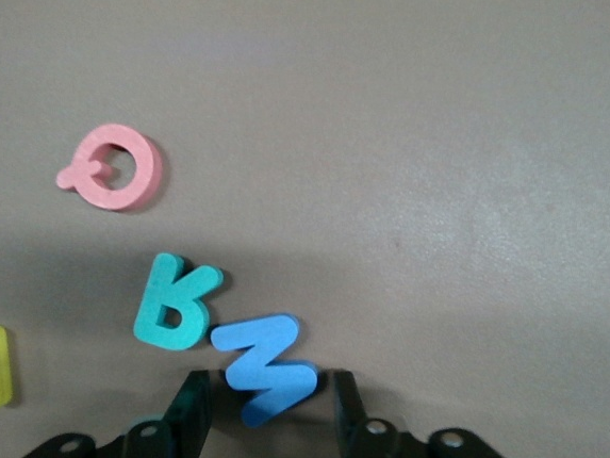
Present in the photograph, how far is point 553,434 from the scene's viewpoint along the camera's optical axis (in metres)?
0.150

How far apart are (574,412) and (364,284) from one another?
0.090 metres

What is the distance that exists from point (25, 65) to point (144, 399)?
0.472ft

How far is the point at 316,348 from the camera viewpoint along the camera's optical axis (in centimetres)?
15.5

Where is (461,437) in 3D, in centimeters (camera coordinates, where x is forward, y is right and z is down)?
(10.4, 4.0, 5.4)

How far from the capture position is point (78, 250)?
16.1 centimetres

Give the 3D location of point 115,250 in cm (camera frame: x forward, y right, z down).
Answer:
(16.1, -7.5, 0.9)

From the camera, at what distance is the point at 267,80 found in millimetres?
163

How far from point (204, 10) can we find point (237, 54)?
23 mm

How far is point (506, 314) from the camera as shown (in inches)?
6.04

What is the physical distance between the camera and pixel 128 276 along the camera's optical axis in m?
0.160

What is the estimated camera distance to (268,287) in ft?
0.517

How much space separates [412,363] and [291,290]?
53mm

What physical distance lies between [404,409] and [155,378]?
95mm

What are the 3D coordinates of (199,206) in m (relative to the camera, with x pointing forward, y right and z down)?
(0.161, -0.041, -0.009)

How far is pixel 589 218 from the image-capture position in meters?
0.155

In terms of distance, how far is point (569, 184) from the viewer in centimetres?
15.6

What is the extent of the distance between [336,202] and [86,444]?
0.361ft
